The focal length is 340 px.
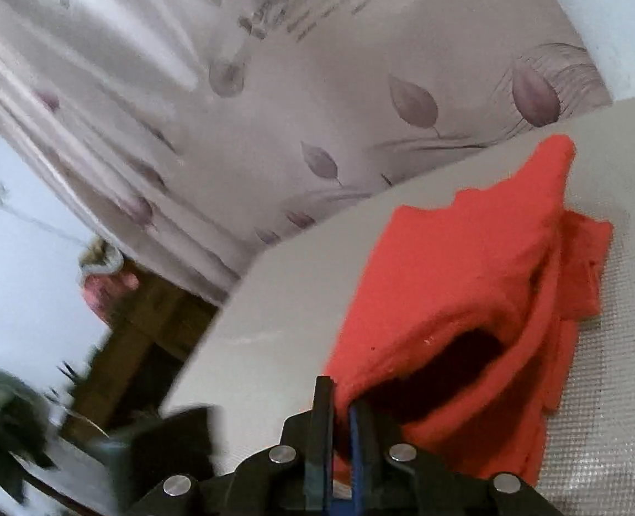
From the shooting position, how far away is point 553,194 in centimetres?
16.7

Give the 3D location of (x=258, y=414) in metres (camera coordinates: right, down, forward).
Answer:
(-0.072, 0.185, 0.372)

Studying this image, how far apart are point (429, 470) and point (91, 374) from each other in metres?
1.446

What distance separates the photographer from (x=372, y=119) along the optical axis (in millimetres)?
433

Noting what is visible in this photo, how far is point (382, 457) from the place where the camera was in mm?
73

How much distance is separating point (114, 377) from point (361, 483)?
1.410 meters

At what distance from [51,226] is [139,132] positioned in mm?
1251

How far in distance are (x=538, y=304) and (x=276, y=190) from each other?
60.0cm

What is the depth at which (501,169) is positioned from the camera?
33.5 cm

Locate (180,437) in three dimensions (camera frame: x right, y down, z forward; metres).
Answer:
(-0.080, 0.100, 0.164)

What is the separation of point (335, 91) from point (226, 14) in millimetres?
211

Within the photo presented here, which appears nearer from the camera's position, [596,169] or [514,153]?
[596,169]

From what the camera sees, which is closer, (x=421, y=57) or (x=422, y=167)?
(x=421, y=57)

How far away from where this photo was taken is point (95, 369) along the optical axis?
43.31 inches

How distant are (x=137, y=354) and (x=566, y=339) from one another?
4.544 ft

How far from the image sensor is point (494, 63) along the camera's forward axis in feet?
0.998

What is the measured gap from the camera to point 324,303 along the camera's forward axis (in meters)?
0.436

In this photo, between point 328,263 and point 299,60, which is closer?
point 299,60

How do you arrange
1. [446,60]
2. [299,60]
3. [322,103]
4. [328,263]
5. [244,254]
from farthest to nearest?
1. [244,254]
2. [328,263]
3. [322,103]
4. [299,60]
5. [446,60]

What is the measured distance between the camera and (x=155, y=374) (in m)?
1.239

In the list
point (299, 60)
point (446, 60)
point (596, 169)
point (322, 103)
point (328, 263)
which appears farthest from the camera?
point (328, 263)

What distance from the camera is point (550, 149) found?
0.638 ft

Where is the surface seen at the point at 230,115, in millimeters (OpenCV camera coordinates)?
(-157, -258, 563)
